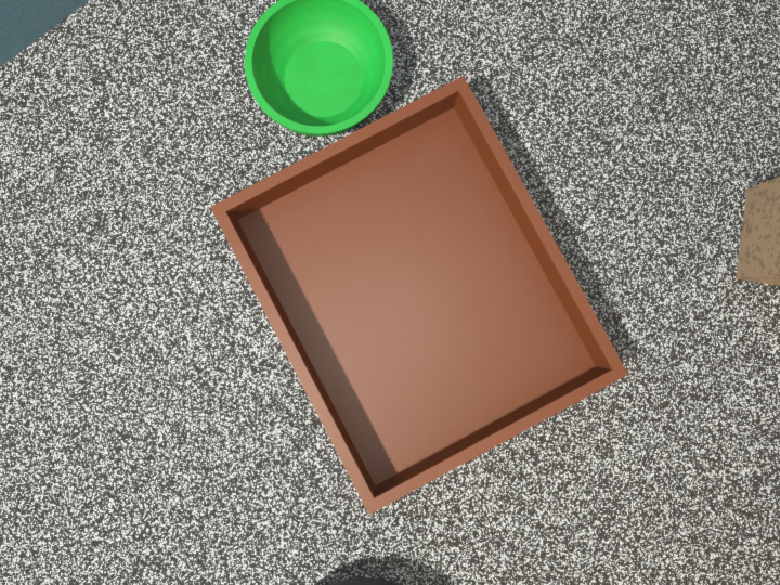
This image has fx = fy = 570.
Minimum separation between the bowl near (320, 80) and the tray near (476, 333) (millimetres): 5 millimetres
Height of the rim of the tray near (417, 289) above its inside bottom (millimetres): 26 millimetres
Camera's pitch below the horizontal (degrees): 86°
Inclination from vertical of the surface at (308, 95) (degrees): 90°
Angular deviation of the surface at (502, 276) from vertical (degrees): 90°
